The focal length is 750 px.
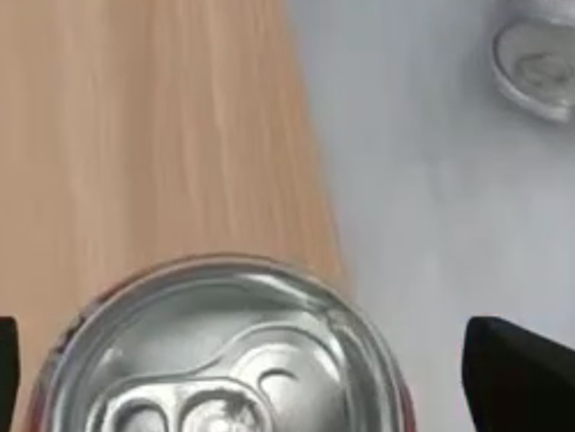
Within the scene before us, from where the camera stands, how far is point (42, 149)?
0.254m

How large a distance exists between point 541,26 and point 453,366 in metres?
0.127

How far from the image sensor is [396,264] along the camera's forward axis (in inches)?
11.81

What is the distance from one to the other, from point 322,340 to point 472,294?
194 mm

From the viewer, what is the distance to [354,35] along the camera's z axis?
0.337 metres

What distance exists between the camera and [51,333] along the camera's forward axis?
23.2 cm

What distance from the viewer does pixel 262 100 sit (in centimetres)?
26.9

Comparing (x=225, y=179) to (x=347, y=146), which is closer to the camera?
(x=225, y=179)

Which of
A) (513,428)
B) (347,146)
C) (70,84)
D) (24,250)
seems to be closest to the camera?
(513,428)

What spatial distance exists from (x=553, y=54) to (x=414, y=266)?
9.3 centimetres

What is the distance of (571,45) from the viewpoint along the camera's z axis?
28.5 cm

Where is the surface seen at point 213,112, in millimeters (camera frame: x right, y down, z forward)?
(-27, -37, 266)

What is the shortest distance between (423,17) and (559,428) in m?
0.281

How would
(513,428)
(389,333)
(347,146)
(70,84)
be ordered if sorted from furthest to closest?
(347,146) → (389,333) → (70,84) → (513,428)

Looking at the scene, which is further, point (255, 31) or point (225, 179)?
point (255, 31)

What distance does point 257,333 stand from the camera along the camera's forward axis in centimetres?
11.5

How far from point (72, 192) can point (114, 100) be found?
1.51 inches

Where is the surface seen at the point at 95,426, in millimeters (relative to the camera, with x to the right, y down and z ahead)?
(-28, 31, 106)

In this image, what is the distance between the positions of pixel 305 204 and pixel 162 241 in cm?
5.0

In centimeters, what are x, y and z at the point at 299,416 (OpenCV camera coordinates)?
(0.1, 2.9, 11.0)

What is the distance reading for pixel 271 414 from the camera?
11.0 cm

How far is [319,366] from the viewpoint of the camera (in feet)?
0.375

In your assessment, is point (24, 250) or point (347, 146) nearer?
point (24, 250)
